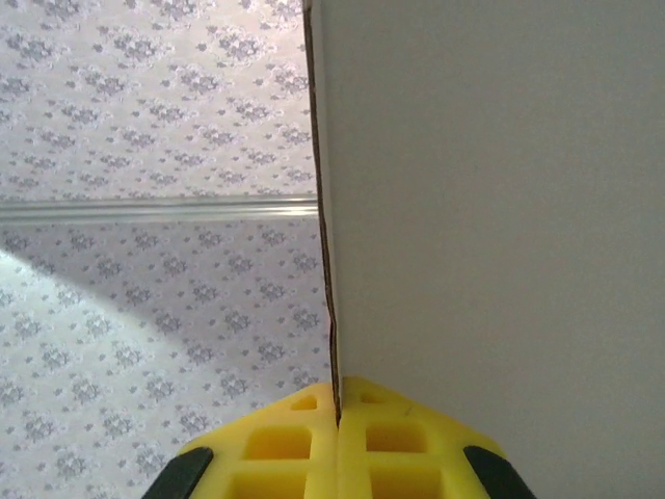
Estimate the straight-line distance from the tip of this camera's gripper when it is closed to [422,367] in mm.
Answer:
23

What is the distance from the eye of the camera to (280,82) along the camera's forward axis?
1.878ft

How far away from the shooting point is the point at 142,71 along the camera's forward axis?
1.786ft

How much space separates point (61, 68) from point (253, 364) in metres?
0.536

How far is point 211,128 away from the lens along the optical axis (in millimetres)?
651

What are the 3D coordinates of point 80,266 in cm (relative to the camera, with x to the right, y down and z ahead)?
(-50.6, 3.3, 80.3)

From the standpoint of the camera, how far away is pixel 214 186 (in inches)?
31.67

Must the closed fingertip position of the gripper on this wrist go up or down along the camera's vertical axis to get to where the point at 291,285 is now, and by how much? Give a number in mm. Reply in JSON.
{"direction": "down", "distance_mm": 34}

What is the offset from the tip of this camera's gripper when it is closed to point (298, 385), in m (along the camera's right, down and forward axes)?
(-0.064, 0.205, 0.626)

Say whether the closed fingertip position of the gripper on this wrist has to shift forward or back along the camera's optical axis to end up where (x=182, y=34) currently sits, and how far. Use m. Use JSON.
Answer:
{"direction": "forward", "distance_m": 0.404}

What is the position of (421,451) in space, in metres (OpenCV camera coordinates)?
(0.015, 0.035, 0.070)

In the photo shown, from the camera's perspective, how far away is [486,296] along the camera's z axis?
9.9cm

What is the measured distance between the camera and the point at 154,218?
0.846 metres

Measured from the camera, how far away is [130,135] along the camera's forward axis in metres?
0.658

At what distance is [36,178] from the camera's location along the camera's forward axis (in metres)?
0.748

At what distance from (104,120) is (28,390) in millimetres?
491

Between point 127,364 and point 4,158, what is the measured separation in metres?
0.416

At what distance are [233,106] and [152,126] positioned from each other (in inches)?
5.55

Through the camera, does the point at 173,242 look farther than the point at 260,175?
Yes

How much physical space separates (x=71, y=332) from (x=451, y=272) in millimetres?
850

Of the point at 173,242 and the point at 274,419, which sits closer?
the point at 274,419

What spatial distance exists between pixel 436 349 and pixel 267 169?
2.300 ft

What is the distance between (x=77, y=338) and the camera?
74.5 cm

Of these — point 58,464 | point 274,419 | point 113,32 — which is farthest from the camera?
point 58,464

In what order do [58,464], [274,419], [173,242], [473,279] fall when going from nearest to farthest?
[274,419] < [473,279] < [58,464] < [173,242]

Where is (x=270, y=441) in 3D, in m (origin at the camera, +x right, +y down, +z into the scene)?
(-0.011, 0.034, 0.072)

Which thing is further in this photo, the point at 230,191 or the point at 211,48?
the point at 230,191
